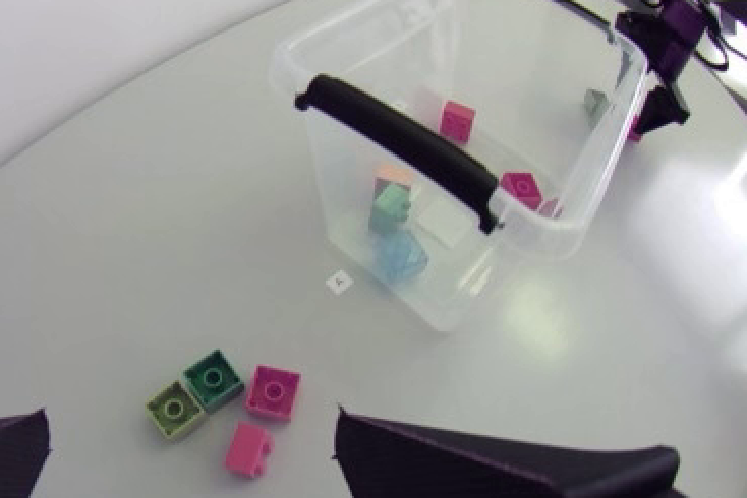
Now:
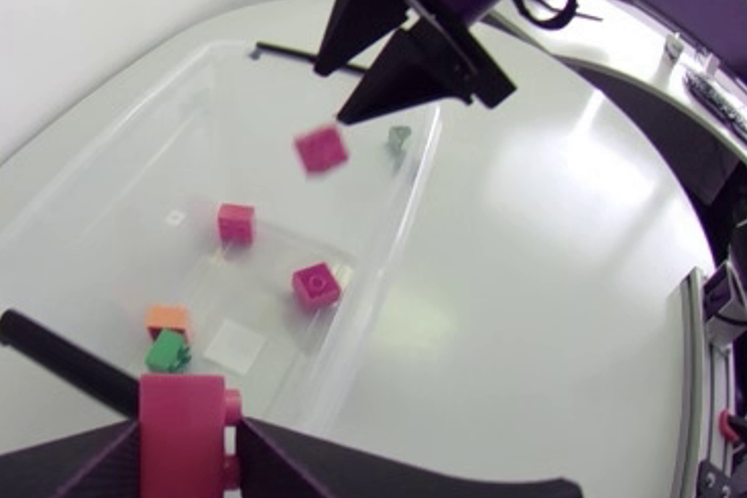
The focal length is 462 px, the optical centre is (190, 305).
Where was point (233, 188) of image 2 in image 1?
[456, 93]
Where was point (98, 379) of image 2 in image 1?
[413, 137]
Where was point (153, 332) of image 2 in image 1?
[381, 183]
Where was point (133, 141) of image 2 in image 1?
[406, 8]
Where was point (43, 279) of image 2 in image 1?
hidden
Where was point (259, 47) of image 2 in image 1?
out of view
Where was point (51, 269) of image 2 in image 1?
hidden
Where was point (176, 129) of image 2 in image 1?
[433, 15]
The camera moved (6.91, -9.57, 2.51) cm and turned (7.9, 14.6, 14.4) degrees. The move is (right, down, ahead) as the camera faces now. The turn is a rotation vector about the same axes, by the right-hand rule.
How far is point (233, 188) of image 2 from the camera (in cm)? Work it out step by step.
In image 1: (456, 93)
Lens distortion: too large to triangulate
Depth by eye ≈ 43.9 cm
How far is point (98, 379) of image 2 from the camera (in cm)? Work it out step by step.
In image 1: (413, 137)
Lens distortion: too large to triangulate
Depth by eye ≈ 18.3 cm
